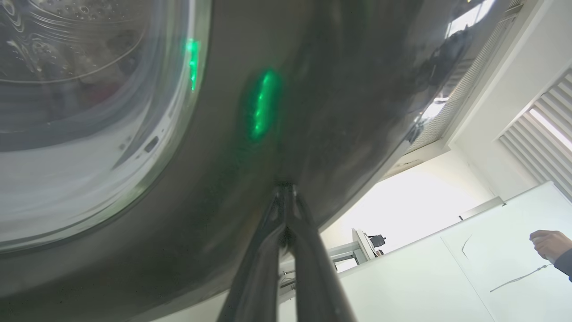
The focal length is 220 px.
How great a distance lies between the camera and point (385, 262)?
114.1cm
